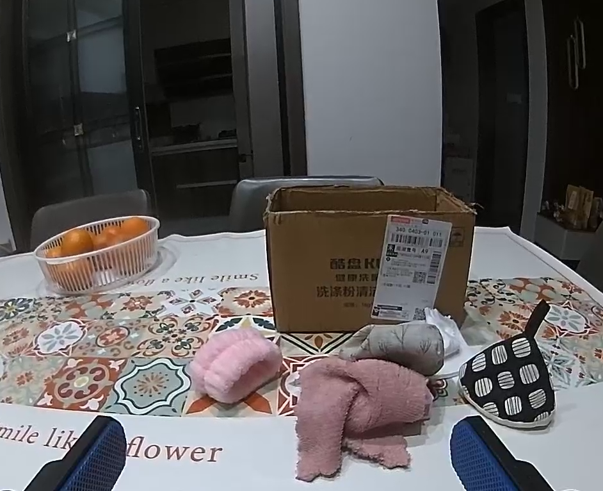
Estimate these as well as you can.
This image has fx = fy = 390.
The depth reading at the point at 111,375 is 1.3 feet.
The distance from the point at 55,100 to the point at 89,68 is 0.8 feet.
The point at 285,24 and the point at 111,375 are 4.9 feet apart.
